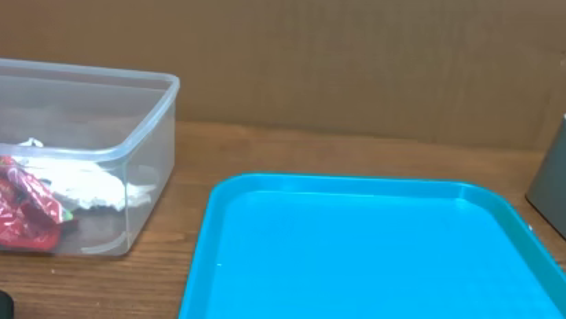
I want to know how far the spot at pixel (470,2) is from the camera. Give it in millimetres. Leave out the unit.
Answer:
529
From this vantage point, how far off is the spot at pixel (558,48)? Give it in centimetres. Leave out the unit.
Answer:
54.5
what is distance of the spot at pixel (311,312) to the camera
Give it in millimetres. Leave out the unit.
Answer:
312
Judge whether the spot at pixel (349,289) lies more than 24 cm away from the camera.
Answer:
yes
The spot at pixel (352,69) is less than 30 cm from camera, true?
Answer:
no
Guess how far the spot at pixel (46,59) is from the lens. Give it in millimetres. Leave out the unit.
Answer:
603
